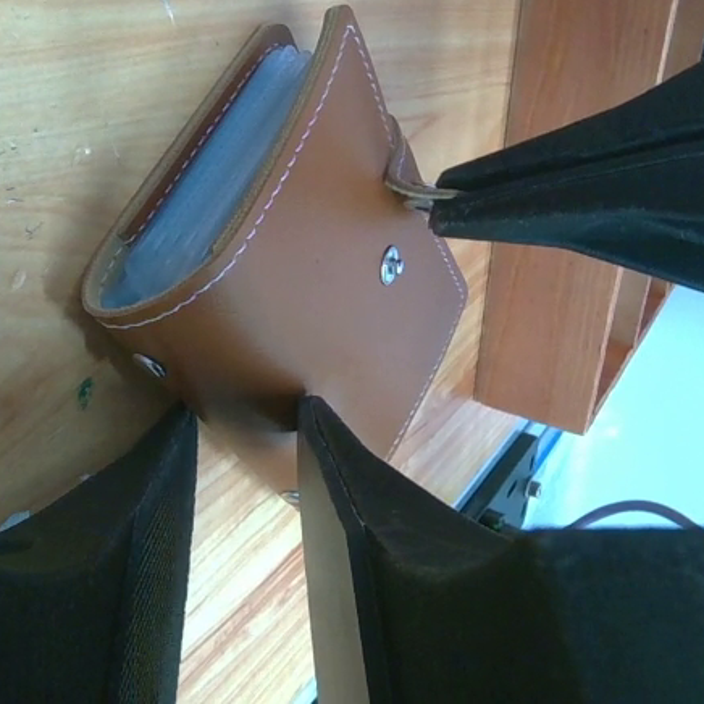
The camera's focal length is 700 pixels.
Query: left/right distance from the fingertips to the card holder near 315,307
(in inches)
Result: 0.5 in right
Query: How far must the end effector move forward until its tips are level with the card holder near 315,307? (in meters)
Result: 0.010 m
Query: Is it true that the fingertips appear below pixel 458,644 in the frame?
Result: no
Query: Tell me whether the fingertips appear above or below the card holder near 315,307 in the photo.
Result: below
